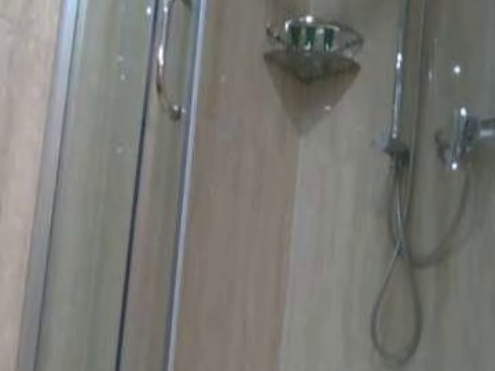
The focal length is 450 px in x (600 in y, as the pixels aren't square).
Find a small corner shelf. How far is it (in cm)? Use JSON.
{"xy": [312, 46], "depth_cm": 142.3}
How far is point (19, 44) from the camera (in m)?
0.970
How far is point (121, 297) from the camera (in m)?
0.687
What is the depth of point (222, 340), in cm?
132.9
